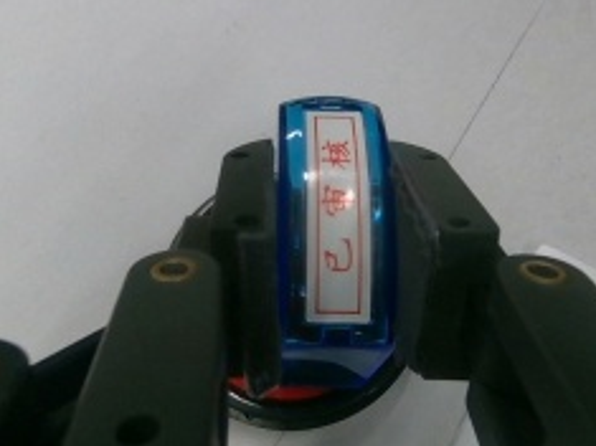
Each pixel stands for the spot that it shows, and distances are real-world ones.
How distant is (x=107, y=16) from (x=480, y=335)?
175 mm

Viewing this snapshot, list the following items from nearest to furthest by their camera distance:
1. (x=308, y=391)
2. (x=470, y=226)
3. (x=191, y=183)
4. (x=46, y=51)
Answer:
(x=470, y=226)
(x=308, y=391)
(x=191, y=183)
(x=46, y=51)

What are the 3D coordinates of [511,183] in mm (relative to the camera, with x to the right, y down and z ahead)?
(63, -11, 163)

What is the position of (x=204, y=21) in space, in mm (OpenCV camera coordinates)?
(-33, -70, 194)

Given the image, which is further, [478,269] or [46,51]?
[46,51]

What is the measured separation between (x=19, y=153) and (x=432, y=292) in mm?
149

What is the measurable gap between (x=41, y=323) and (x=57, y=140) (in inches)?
2.38

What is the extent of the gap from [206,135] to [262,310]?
0.105 meters

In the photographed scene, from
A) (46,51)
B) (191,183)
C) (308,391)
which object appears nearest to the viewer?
(308,391)

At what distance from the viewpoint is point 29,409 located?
60 mm

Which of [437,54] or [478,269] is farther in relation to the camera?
[437,54]

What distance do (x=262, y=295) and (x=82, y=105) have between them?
13.1 centimetres

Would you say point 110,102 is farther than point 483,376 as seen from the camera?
Yes

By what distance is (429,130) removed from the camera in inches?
6.76

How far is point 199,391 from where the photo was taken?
0.185ft

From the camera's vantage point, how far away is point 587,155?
0.165 m

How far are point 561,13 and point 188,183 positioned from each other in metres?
0.136

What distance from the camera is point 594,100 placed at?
0.567 feet

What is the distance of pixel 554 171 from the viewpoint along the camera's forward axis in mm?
164

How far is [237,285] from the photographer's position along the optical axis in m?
0.081

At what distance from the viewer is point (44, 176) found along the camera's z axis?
0.568ft

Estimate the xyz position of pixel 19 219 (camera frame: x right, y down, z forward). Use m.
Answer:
(-0.085, -0.001, 0.167)

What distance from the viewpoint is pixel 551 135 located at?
0.169 meters
